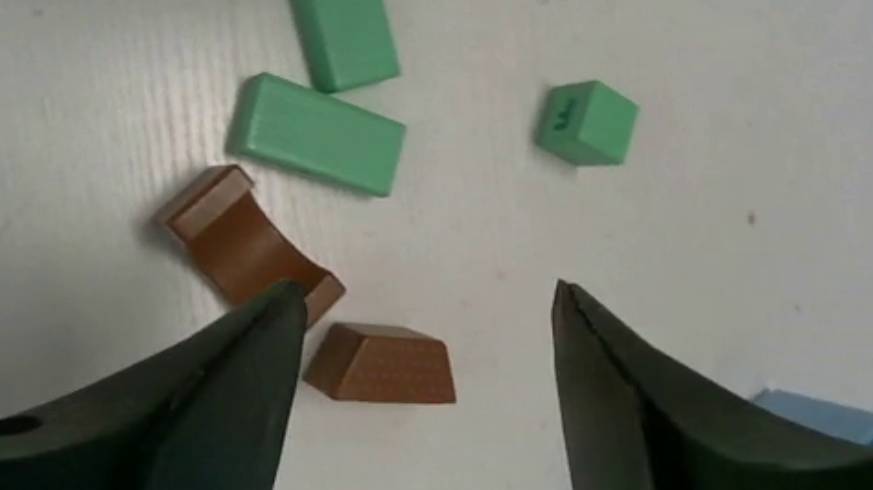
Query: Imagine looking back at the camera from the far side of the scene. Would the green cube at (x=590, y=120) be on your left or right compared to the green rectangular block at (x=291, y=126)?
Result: Left.
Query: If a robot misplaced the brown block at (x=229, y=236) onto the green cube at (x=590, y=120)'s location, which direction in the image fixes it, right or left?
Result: Left.
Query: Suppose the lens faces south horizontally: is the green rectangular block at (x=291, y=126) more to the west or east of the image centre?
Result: East.
